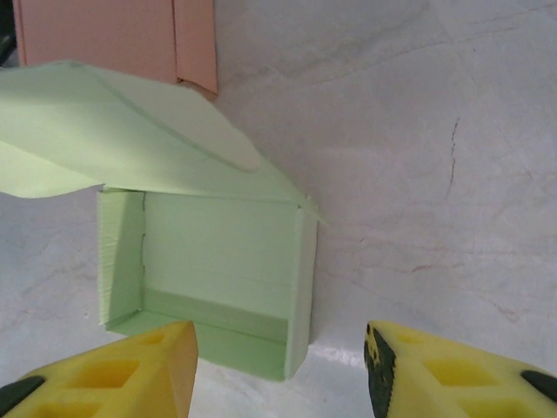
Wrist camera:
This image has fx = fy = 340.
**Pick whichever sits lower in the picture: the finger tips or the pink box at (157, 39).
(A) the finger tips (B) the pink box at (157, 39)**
(A)

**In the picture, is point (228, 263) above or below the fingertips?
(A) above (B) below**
(A)

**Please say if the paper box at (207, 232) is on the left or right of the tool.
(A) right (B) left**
(B)

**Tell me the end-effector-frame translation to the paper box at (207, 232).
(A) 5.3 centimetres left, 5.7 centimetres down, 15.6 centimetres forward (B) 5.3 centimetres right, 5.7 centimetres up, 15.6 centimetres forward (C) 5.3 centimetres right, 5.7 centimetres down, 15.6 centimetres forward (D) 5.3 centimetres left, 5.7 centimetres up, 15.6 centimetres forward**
(A)

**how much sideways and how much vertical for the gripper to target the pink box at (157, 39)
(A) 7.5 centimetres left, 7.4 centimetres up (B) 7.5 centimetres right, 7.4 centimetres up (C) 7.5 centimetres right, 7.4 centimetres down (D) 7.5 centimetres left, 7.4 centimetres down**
(A)

